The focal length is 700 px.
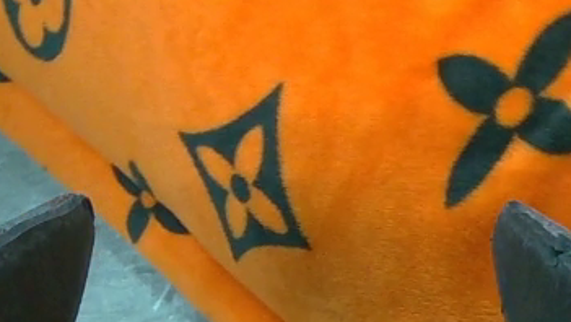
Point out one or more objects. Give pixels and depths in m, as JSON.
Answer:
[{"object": "pillowcase", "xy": [365, 8], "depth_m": 0.218}]

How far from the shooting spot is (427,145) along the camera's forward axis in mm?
207

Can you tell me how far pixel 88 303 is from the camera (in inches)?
15.91

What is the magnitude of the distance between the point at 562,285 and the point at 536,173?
90 mm

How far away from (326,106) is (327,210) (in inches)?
1.33

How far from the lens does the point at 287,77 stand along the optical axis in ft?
0.748

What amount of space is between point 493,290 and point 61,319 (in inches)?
4.80

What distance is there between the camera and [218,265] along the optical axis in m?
0.314

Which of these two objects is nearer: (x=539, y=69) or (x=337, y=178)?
(x=539, y=69)

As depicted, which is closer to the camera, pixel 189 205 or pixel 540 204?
pixel 540 204

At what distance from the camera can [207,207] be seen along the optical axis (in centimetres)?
27.3

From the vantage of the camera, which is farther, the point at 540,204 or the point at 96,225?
the point at 96,225

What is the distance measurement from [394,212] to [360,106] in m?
0.034

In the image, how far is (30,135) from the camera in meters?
0.381

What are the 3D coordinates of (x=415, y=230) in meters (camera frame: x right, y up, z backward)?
(0.039, -0.021, -0.210)

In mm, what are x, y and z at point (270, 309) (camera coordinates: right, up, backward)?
(-6, -63, -302)

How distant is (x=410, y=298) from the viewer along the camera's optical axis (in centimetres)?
21.6

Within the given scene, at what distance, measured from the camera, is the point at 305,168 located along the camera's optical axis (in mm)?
228
